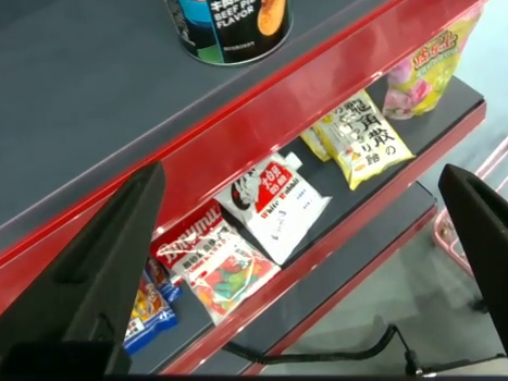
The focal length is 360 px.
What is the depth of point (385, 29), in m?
0.22
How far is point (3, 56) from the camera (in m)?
0.21
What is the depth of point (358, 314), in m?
0.97
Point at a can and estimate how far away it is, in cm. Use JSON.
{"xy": [231, 21], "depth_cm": 16.7}
